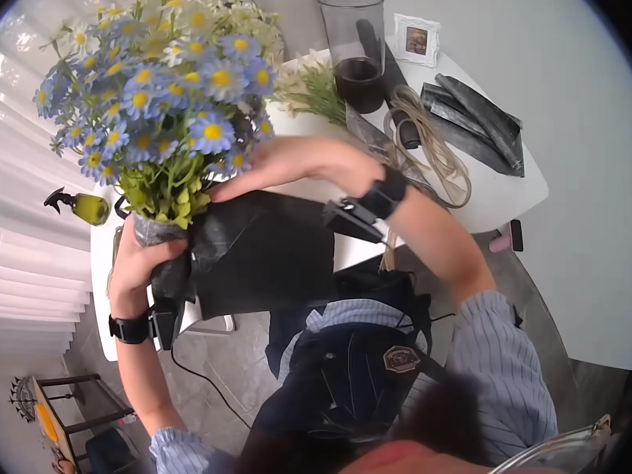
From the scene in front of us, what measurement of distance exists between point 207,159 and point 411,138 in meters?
0.367

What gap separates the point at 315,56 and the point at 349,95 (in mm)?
127

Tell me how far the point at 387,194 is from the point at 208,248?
0.193 metres

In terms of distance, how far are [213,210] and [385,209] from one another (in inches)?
6.96

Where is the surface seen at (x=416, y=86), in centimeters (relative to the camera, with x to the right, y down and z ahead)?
(23.3, -34.0, 43.7)

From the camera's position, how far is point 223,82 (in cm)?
8.1

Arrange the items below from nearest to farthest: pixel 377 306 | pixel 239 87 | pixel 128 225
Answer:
pixel 239 87
pixel 128 225
pixel 377 306

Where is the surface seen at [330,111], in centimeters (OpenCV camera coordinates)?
(3.0, -24.0, 42.0)

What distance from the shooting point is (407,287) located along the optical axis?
54.8cm

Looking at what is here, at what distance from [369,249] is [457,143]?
0.918 ft

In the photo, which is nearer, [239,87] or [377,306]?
[239,87]

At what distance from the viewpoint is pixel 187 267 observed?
9.76 inches

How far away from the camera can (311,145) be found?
0.204 m

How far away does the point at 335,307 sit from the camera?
0.478 metres

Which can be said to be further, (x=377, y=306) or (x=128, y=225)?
(x=377, y=306)

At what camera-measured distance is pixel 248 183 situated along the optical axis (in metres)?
0.200

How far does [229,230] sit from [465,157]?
431 millimetres

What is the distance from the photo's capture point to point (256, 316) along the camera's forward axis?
113.8cm

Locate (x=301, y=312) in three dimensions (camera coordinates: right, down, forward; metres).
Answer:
(-0.031, 0.161, 0.504)

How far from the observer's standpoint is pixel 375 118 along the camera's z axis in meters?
0.443

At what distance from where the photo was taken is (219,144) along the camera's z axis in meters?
0.099

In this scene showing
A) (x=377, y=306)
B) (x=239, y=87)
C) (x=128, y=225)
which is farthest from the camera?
(x=377, y=306)
